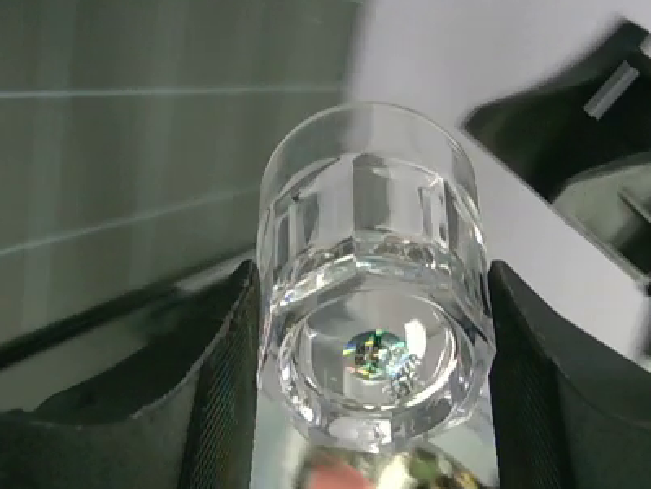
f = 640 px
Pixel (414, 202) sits 14 centimetres from the camera.
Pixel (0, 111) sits 42 centimetres from the camera.
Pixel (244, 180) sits 69 centimetres from the camera.
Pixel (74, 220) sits 50 centimetres from the camera.
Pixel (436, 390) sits 13 centimetres from the camera.
